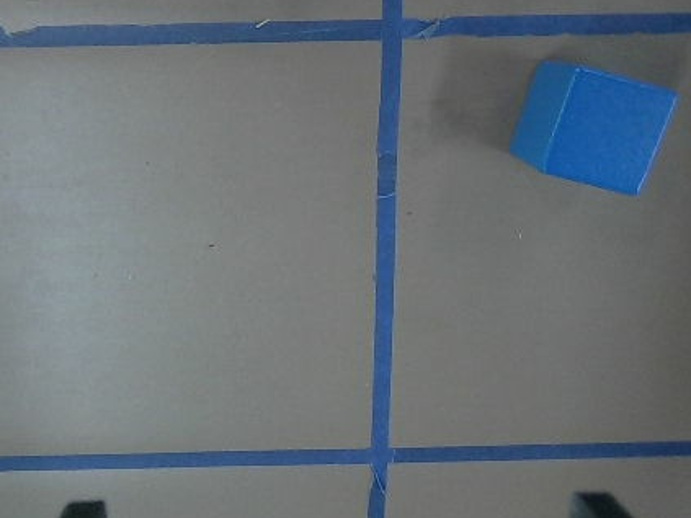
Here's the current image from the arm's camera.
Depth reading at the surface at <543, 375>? That's 44.2 cm.
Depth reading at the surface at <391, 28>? That's 37.5 cm.
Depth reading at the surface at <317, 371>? That's 42.9 cm.
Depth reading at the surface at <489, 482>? That's 46.1 cm.
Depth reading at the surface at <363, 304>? That's 41.9 cm.
